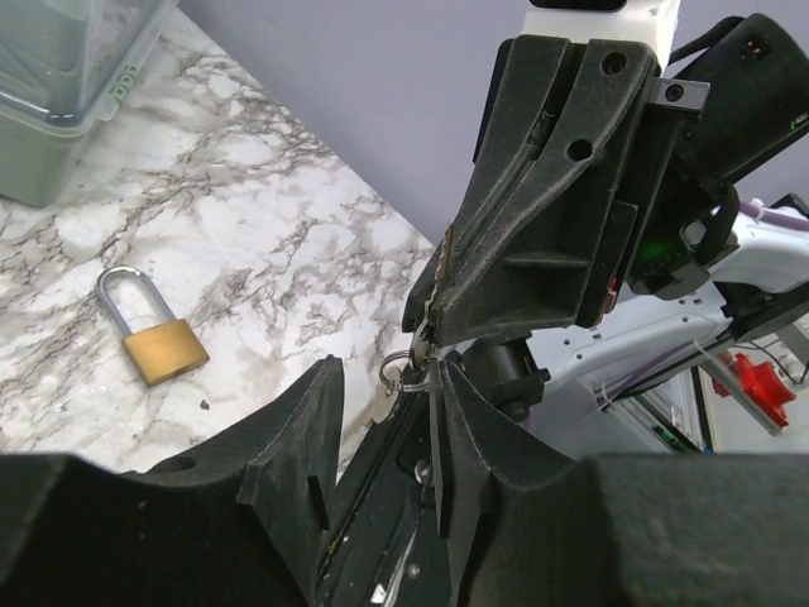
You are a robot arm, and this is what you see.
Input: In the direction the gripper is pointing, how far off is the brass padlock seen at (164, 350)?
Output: Around 16.0 cm
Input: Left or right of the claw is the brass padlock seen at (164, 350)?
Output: Left
